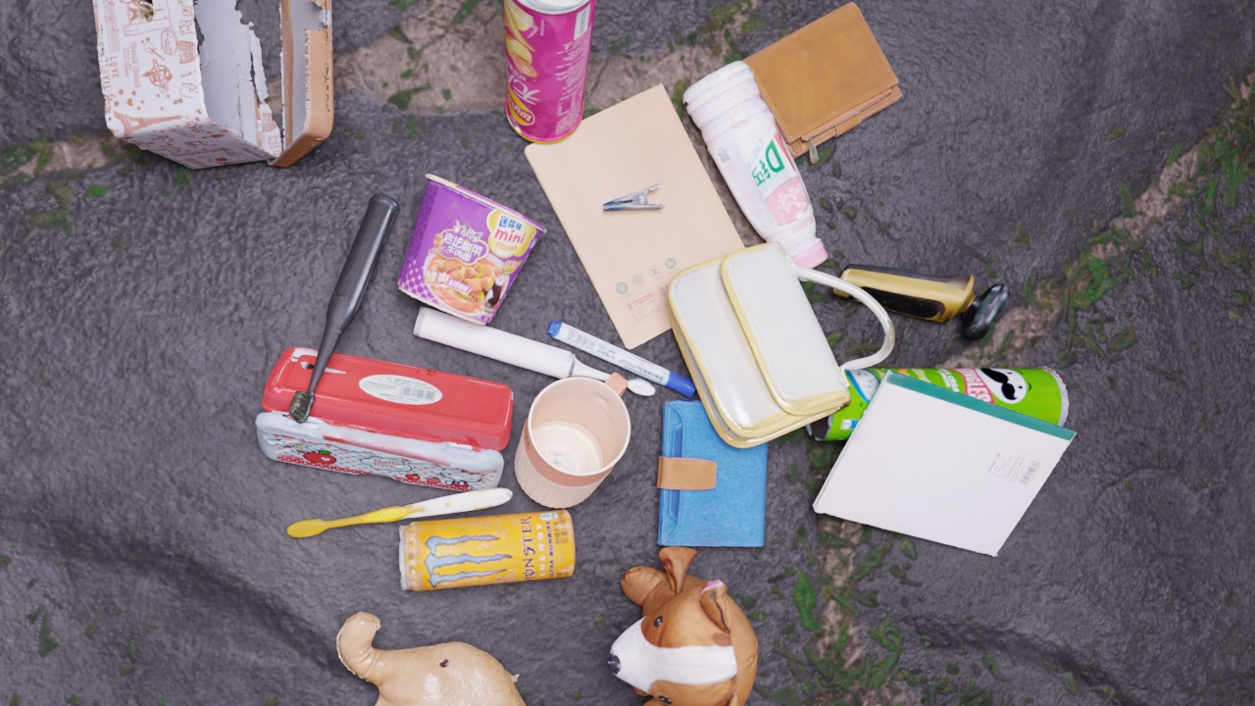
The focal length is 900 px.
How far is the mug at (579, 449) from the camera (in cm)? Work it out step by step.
Endpoints: (572, 377), (572, 506)
True span ≈ 10.9 cm
Apparent span = 506 - 377 = 129 px
Distance = focal length · true span / apparent span = 900 · 10.9 / 129 = 76.0 cm
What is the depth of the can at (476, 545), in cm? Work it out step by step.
Endpoints: (398, 557), (574, 543)
True span ≈ 15.1 cm
Apparent span = √((574 - 398)² + (557 - 543)²) = 177 px
Distance = focal length · true span / apparent span = 900 · 15.1 / 177 = 76.8 cm
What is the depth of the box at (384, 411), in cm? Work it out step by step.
Endpoints: (262, 398), (509, 440)
True span ≈ 21.2 cm
Apparent span = √((509 - 262)² + (440 - 398)²) = 251 px
Distance = focal length · true span / apparent span = 900 · 21.2 / 251 = 76.0 cm
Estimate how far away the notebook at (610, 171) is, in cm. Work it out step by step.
Endpoints: (572, 133), (669, 328)
True span ≈ 20.2 cm
Apparent span = √((669 - 572)² + (328 - 133)²) = 218 px
Distance = focal length · true span / apparent span = 900 · 20.2 / 218 = 83.4 cm
